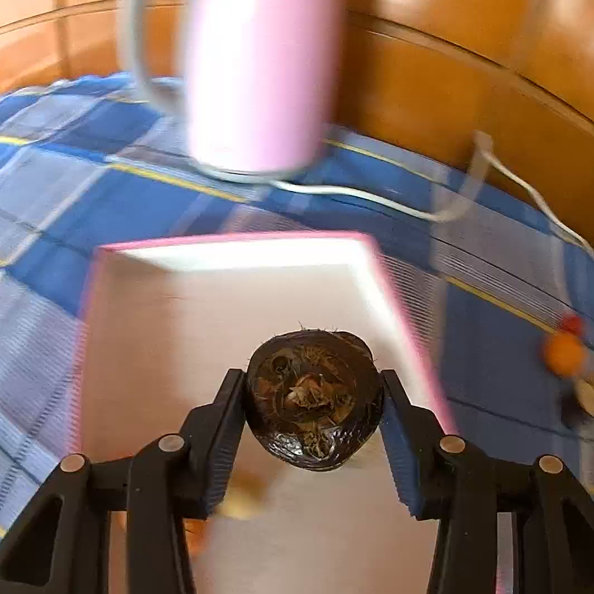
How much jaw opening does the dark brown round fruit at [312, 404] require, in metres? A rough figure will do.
0.04

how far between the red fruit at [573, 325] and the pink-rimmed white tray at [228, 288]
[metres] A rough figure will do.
0.31

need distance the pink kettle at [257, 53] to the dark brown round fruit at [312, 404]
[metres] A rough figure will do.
0.25

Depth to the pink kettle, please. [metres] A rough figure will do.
0.21

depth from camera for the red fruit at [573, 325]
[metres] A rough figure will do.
0.26

